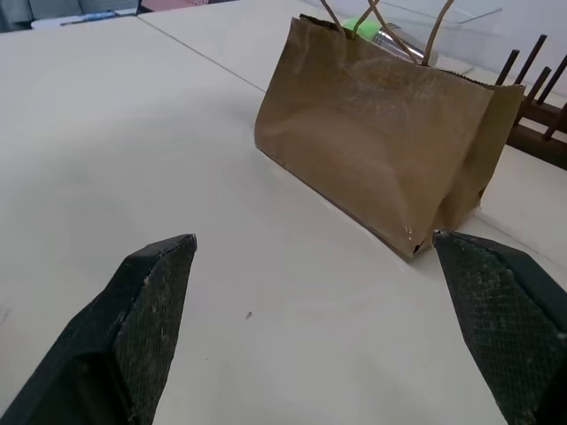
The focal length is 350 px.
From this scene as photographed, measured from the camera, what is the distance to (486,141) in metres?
0.221

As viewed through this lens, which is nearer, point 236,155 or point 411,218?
point 411,218

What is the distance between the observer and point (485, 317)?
76 millimetres

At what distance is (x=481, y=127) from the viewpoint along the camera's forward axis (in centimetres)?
21.0

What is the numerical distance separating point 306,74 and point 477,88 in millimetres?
136

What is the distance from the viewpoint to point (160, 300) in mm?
75

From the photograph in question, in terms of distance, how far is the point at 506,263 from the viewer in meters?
0.071

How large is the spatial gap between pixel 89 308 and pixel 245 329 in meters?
0.153

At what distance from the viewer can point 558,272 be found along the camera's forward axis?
0.877 feet

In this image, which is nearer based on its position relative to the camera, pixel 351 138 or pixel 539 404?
pixel 539 404

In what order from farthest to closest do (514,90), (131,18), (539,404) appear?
1. (131,18)
2. (514,90)
3. (539,404)

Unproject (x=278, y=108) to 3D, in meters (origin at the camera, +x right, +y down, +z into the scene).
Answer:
(0.000, -0.094, 0.316)

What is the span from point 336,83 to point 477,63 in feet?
1.532

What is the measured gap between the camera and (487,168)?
242 millimetres

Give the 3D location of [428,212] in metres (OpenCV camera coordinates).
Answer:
(0.104, 0.001, 0.241)

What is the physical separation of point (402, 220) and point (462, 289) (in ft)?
0.578

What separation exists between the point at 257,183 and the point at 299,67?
4.23 inches

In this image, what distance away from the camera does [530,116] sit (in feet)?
1.466

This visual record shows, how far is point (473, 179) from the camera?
0.784 feet

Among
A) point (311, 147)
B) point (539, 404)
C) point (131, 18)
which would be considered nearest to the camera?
point (539, 404)

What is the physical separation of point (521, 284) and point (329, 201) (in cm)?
24.4

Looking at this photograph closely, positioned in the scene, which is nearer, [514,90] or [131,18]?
[514,90]

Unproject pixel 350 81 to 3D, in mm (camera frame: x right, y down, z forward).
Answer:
(56, -102, 270)
